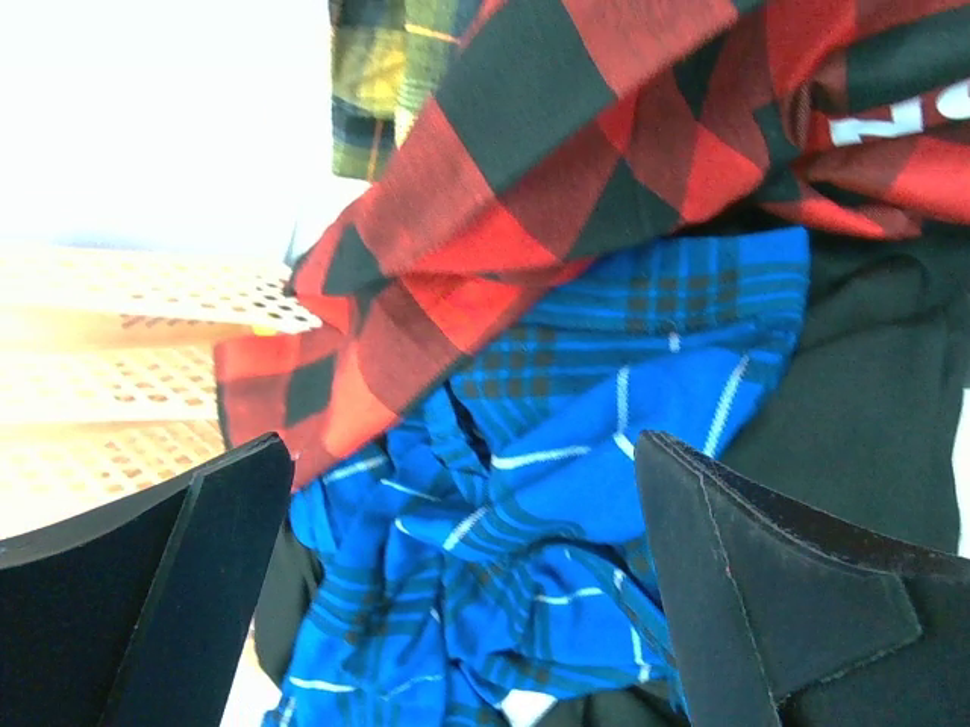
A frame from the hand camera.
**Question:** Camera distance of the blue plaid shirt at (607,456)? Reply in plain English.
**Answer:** Roughly 19.0 centimeters from the viewpoint.

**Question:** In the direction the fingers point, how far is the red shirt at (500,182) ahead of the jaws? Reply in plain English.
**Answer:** 6.0 centimeters more.

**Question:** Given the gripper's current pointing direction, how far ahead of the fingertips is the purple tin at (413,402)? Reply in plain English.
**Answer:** This image doesn't seem to have a purple tin in it.

